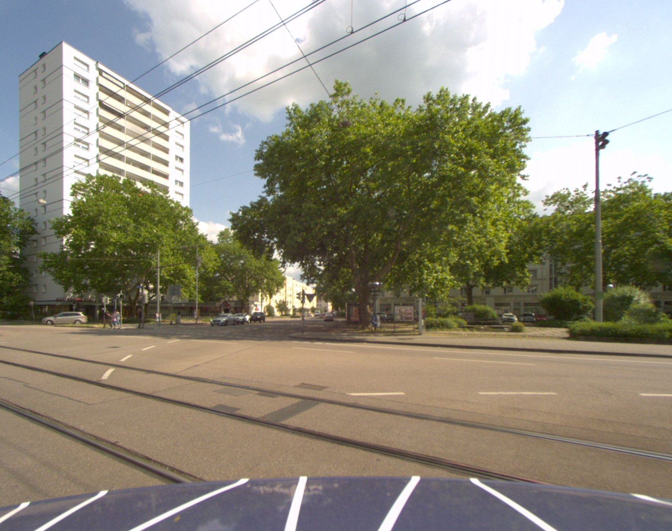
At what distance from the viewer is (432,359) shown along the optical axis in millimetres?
13176

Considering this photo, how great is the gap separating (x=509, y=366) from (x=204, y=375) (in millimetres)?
9815

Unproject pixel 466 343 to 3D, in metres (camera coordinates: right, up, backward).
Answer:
(6.99, -4.34, -18.58)

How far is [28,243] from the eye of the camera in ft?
181

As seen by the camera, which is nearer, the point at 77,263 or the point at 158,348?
the point at 158,348

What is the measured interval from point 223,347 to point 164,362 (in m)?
4.48

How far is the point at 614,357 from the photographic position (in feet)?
46.4

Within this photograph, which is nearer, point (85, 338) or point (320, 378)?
point (320, 378)

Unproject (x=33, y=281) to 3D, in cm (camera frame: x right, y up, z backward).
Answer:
(-5505, -274, -5522)

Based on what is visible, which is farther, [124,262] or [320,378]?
[124,262]

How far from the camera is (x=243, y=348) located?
46.7 ft

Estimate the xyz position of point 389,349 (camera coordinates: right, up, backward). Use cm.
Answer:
(262, -428, -1674)

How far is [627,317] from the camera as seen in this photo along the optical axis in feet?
63.5

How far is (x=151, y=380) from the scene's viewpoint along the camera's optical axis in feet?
24.0

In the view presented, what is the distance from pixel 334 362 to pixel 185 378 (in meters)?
5.26

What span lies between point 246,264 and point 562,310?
51.9 metres

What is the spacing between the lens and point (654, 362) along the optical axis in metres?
13.3

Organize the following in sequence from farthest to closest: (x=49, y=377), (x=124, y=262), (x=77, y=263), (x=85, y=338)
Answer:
(x=124, y=262)
(x=77, y=263)
(x=85, y=338)
(x=49, y=377)

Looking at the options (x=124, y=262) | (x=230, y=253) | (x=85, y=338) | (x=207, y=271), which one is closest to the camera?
(x=85, y=338)

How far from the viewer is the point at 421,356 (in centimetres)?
1427

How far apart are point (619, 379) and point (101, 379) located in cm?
1331

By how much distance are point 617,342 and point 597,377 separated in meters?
11.1

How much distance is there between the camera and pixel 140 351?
13.3 meters
